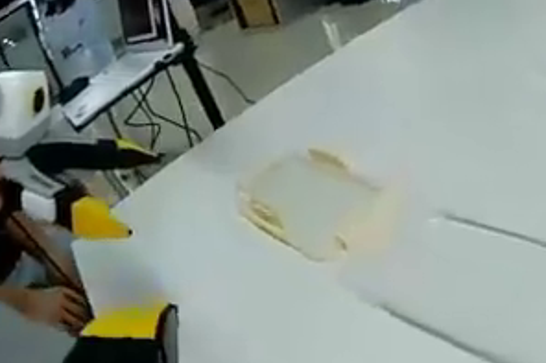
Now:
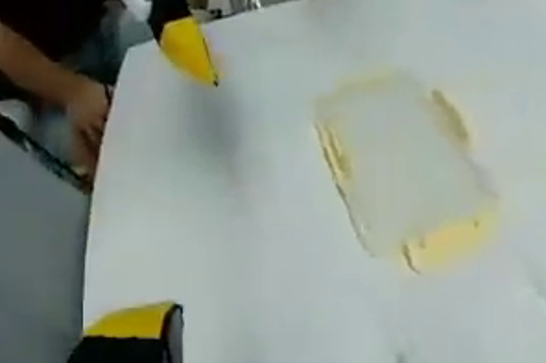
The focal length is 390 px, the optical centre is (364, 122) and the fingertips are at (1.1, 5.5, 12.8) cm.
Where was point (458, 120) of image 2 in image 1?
[335, 160]
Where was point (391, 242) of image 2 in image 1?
[329, 245]
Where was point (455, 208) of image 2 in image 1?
[359, 207]
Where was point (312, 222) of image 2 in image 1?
[271, 264]
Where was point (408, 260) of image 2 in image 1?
[345, 248]
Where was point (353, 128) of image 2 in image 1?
[271, 198]
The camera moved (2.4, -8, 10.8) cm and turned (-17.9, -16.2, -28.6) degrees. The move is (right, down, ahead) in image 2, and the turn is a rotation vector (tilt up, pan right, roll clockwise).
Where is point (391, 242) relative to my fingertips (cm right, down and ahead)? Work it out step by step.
In image 1: (329, 245)
Lens distortion: small
Without the rotation = (329, 245) rotated by (17.9, 16.2, 28.6) degrees = (412, 120)
Parallax in y = 120 - 242 = -122 px
Pixels from centre = 120 - 122 = -2 px
Depth = (focal length * move down - pixels from centre * move ahead) / parallax = (390 * (-8) - (-2) * 10.8) / (-122) = (-3120 - (-21.6)) / (-122) = -3098.4 / (-122) = 25.4 cm
Right of the camera ≈ 1.8 cm
Down from the camera ≈ 8.1 cm
Offset = (right, down, depth) - fingertips = (1.8, 8.1, 25.4) - (1.1, 5.5, 12.8) = (0.7, 2.6, 12.6) cm
Between the fingers? no
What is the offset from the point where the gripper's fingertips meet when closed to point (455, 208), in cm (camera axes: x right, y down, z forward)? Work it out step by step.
In image 1: (359, 207)
Lens distortion: small
Without the rotation = (359, 207) rotated by (17.9, 16.2, 28.6) degrees = (456, 103)
Parallax in y = 103 - 208 = -105 px
Pixels from centre = 103 - 122 = -19 px
Depth = (focal length * move down - pixels from centre * move ahead) / parallax = (390 * (-8) - (-19) * 10.8) / (-105) = (-3120 - (-205.2)) / (-105) = -2914.8 / (-105) = 27.8 cm
Right of the camera ≈ 6.7 cm
Down from the camera ≈ 6.4 cm
Offset = (right, down, depth) - fingertips = (6.7, 6.4, 27.8) - (1.1, 5.5, 12.8) = (5.6, 0.9, 15.0) cm
Between the fingers? no
